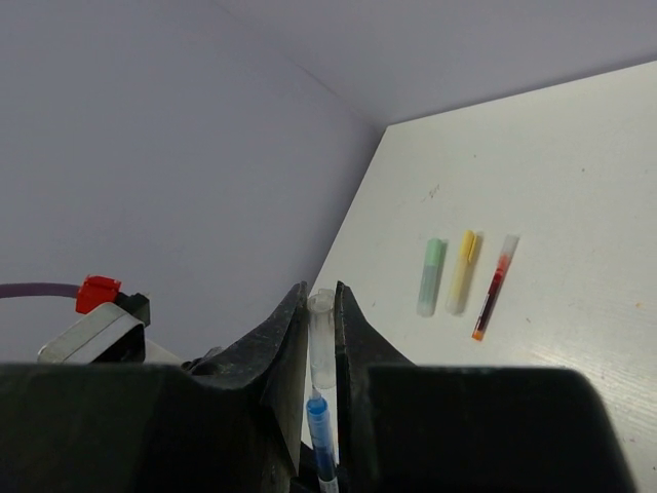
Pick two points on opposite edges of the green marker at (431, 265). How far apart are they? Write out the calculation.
Physical size ~ 11.9 cm
Edges: (424, 316), (436, 238)
Apparent size = sqrt((436 - 424)**2 + (316 - 238)**2) = 79 px
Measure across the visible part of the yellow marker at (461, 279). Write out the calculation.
Physical size ~ 11.6 cm
Edges: (453, 314), (473, 232)
Apparent size = sqrt((473 - 453)**2 + (314 - 232)**2) = 84 px
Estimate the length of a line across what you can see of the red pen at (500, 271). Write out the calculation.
Physical size ~ 14.1 cm
Edges: (477, 339), (513, 235)
Apparent size = sqrt((513 - 477)**2 + (339 - 235)**2) = 110 px
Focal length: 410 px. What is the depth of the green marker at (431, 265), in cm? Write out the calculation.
Depth = focal length * physical size / apparent size = 410 * 11.9 / 79 = 61.8 cm
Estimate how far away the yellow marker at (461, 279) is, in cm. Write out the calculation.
Depth = focal length * physical size / apparent size = 410 * 11.6 / 84 = 56.6 cm
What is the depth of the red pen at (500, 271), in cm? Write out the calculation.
Depth = focal length * physical size / apparent size = 410 * 14.1 / 110 = 52.6 cm
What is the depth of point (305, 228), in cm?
90.0
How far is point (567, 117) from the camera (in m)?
0.531
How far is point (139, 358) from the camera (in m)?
0.220
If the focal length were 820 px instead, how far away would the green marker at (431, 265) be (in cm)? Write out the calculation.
Depth = focal length * physical size / apparent size = 820 * 11.9 / 79 = 123.5 cm
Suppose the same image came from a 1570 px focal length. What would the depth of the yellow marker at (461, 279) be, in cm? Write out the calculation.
Depth = focal length * physical size / apparent size = 1570 * 11.6 / 84 = 216.8 cm
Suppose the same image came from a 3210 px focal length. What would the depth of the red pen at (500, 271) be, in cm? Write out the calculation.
Depth = focal length * physical size / apparent size = 3210 * 14.1 / 110 = 411.5 cm
